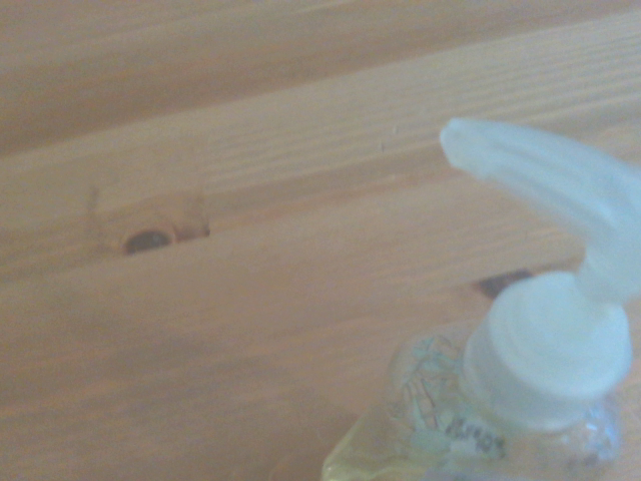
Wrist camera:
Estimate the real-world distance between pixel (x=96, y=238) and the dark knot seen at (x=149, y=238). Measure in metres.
0.023 metres
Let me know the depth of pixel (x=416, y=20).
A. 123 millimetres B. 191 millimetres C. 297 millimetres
C. 297 millimetres
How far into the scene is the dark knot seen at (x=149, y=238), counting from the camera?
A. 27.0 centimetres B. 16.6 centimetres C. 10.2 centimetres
A. 27.0 centimetres
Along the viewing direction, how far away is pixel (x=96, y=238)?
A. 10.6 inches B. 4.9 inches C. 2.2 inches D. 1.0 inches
A. 10.6 inches
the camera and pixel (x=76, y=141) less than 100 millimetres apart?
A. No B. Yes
A. No
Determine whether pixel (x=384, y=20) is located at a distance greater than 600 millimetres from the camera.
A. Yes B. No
B. No
